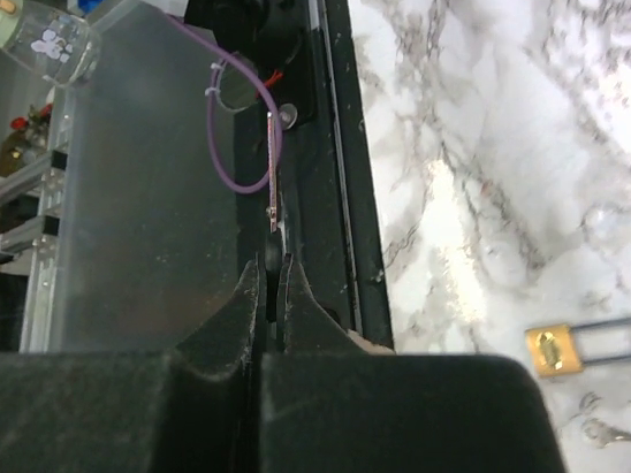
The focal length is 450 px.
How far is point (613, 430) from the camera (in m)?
0.265
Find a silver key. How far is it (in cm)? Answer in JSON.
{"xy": [598, 432], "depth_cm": 26.8}
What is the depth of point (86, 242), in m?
0.660
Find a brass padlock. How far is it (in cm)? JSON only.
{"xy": [552, 345], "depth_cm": 28.6}
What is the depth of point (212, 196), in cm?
52.1
